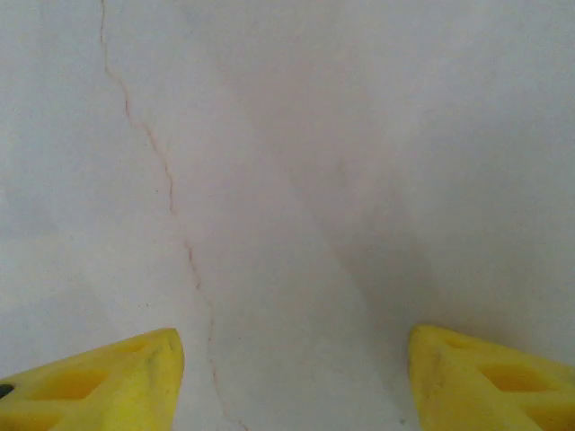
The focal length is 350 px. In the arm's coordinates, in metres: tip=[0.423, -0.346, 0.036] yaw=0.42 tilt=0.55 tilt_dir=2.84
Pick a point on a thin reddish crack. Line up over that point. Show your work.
Thin reddish crack: pixel (112, 75)
Going straight down, the gripper lands at: (311, 328)
Error right in the image ≈ -0.074 m
Error up in the image ≈ 0.082 m
Image right, in the arm's axes = (cos(yaw), sin(yaw)) = (cos(0.42), sin(0.42)) = (0.913, 0.408)
Image up, in the arm's axes = (-sin(yaw), cos(yaw)) = (-0.408, 0.913)
Move = error right × image right + error up × image up = -0.074 × (0.913, 0.408) + 0.082 × (-0.408, 0.913) = (-0.101, 0.045) m
Target = tip + move = (0.423, -0.346) + (-0.101, 0.045) = (0.322, -0.301) m
Length of the move = √((-0.101)² + 0.045²) = 0.111 m
Lined up before the move (within 0.02 m)? 0.111 ≥ 0.02, so no
